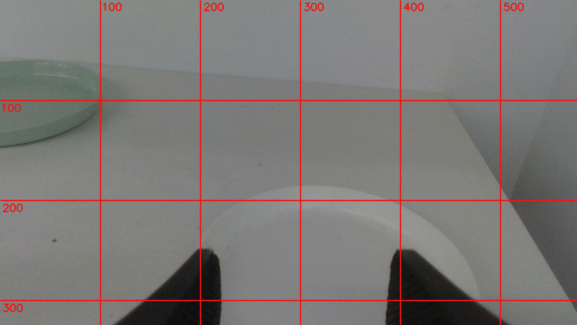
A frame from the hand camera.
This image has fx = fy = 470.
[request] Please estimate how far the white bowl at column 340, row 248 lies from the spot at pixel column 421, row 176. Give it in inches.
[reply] 5.7
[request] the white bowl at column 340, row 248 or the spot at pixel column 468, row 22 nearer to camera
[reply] white bowl at column 340, row 248
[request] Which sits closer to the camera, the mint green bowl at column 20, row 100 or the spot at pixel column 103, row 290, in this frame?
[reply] spot at pixel column 103, row 290
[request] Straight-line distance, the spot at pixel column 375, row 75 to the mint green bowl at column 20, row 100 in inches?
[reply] 17.3
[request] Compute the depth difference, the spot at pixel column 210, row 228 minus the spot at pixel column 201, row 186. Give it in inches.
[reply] -2.7
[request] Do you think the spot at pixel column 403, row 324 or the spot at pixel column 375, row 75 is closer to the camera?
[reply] spot at pixel column 403, row 324
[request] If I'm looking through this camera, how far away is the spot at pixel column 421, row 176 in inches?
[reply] 18.0
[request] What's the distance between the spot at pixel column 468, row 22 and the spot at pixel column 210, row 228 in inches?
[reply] 17.5
